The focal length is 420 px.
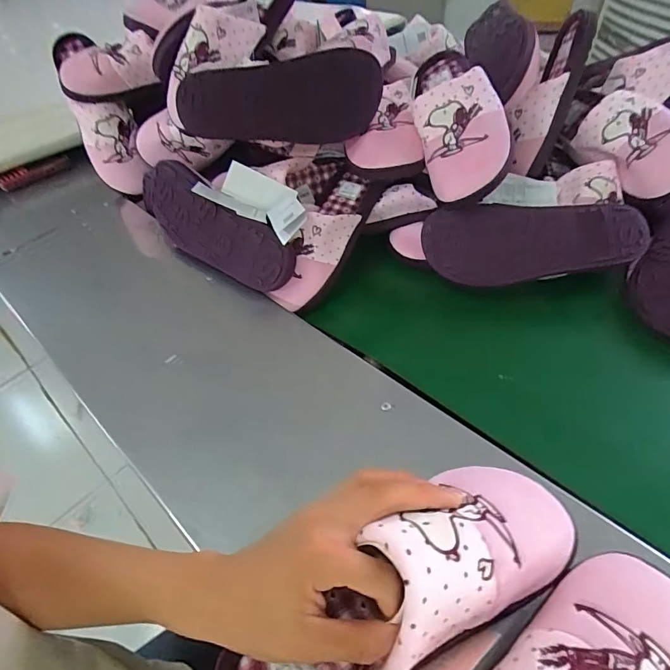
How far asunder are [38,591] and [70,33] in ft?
2.493

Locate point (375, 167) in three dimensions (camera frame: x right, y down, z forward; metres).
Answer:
(0.051, -0.215, 0.532)

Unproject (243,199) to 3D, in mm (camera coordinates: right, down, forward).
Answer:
(-126, -185, 569)

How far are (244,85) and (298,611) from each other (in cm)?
55.0

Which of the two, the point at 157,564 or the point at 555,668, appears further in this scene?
the point at 157,564

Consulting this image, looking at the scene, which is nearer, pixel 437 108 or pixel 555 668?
pixel 555 668

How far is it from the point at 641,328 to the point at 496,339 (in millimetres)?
154

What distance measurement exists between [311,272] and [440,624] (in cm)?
41.0

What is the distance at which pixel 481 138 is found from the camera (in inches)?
19.50

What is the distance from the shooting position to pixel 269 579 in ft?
0.813

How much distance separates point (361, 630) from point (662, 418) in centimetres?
36.8

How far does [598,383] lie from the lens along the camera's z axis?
17.89 inches

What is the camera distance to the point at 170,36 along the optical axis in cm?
56.4

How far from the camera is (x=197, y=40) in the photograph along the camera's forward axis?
0.518 meters

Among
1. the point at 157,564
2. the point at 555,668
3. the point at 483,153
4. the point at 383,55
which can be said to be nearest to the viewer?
the point at 555,668

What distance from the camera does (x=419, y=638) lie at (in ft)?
0.770

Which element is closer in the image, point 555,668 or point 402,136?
point 555,668

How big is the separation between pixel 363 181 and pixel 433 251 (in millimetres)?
148

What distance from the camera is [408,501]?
0.271m

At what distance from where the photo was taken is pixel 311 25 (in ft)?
2.145

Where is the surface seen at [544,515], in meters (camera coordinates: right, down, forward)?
(0.142, 0.122, 0.282)

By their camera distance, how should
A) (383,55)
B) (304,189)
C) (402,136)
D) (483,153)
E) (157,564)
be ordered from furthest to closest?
(383,55), (304,189), (402,136), (483,153), (157,564)

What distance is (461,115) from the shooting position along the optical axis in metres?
0.513
